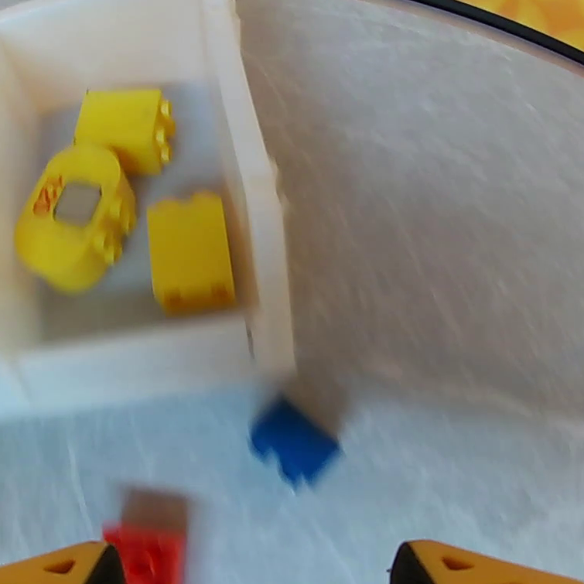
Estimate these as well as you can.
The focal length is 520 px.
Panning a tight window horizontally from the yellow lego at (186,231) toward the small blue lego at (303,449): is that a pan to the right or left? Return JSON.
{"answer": "right"}
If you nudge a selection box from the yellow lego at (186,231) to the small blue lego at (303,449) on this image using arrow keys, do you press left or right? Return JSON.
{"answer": "right"}
